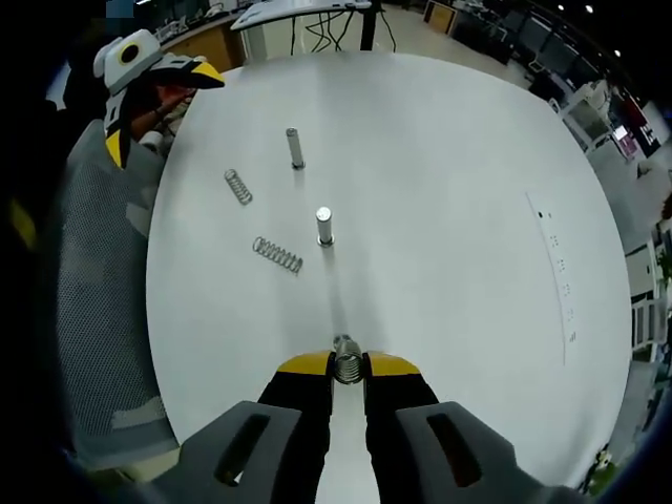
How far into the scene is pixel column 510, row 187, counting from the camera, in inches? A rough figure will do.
10
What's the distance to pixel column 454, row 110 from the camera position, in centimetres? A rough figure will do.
31
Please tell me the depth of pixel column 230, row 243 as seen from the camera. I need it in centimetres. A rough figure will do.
22
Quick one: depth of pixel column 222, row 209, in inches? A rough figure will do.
9
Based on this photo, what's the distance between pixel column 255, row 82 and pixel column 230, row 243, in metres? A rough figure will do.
0.34
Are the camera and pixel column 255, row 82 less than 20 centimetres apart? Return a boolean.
False
